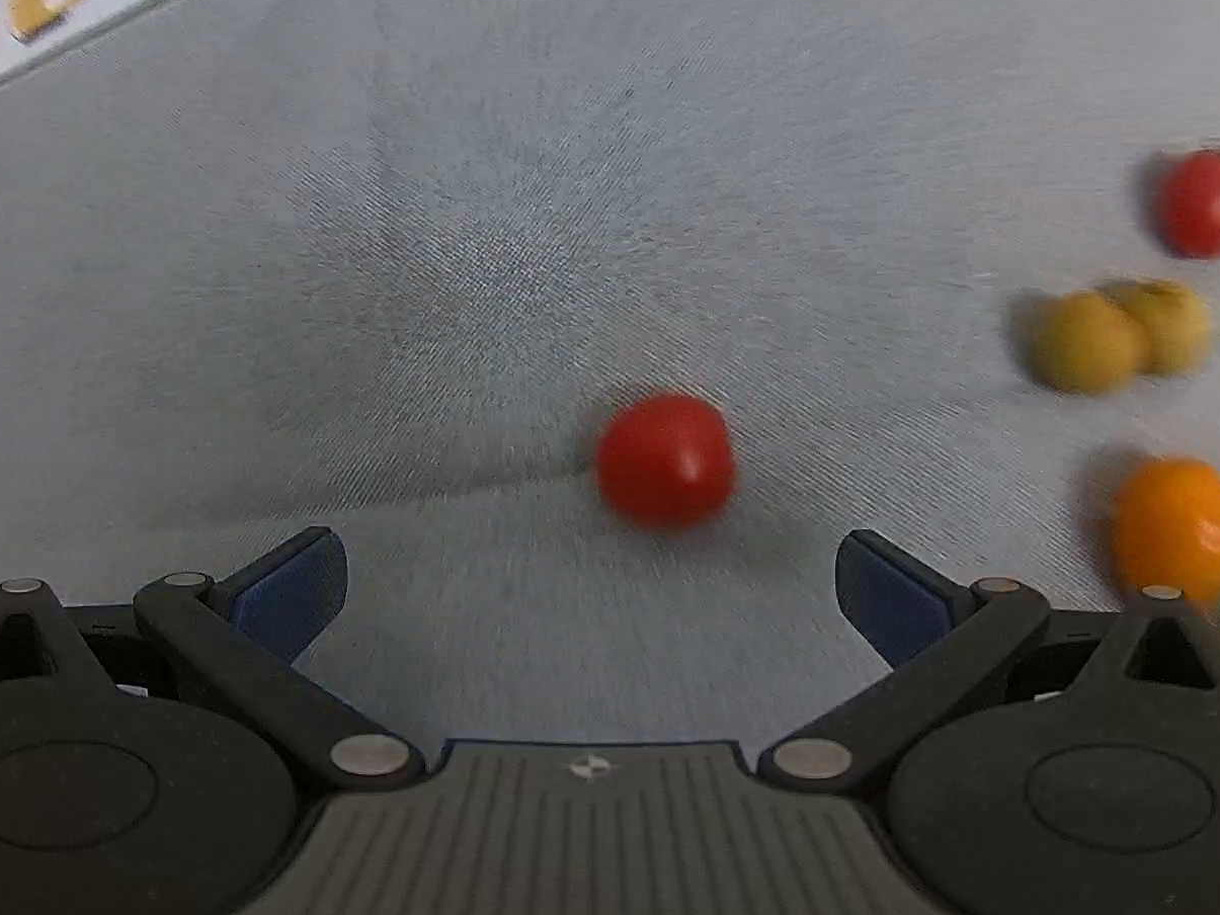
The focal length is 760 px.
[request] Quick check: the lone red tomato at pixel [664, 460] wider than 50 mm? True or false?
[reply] false
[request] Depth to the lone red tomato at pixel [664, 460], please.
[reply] I'd estimate 15.7 cm.
